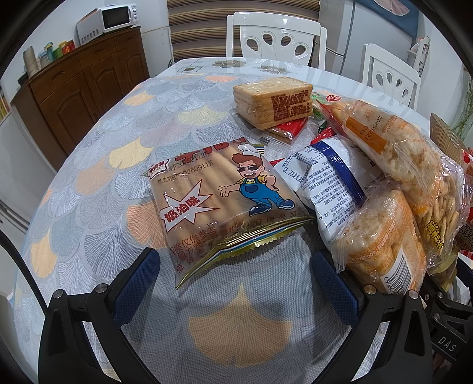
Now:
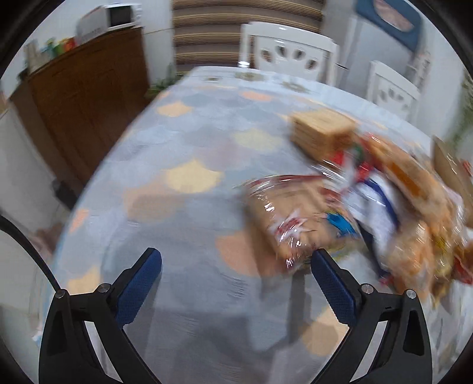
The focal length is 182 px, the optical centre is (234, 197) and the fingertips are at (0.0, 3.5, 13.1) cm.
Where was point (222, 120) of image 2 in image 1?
[176, 103]
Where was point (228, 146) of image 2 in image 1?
[169, 125]
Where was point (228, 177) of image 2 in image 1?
[157, 152]
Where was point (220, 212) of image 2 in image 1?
[139, 184]
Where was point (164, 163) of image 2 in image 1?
[113, 145]
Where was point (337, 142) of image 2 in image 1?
[287, 108]
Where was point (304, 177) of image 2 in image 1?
[215, 146]
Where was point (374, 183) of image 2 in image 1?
[325, 145]
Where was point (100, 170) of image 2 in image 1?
[70, 157]
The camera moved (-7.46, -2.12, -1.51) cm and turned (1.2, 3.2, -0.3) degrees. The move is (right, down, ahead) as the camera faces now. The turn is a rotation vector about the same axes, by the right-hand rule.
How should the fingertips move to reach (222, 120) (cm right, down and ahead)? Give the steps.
In image 1: (176, 103)
Lens distortion: too large to triangulate
Estimated depth ≈ 22.5 cm
Right of the camera ≈ -1.6 cm
Down from the camera ≈ -10.2 cm
Offset = (right, down, depth) − fingertips = (-1.6, -10.2, 22.5) − (0.0, 3.5, 13.1) = (-1.6, -13.7, 9.4) cm
If I closed now, would that point be between the fingertips? no
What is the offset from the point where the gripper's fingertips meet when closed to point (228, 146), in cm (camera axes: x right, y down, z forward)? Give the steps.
In image 1: (169, 125)
Lens distortion: too large to triangulate
Estimated depth ≈ 19.4 cm
Right of the camera ≈ -0.7 cm
Down from the camera ≈ -5.6 cm
Offset = (right, down, depth) − fingertips = (-0.7, -5.6, 19.4) − (0.0, 3.5, 13.1) = (-0.7, -9.1, 6.3) cm
If I closed now, would that point be between the fingertips? no
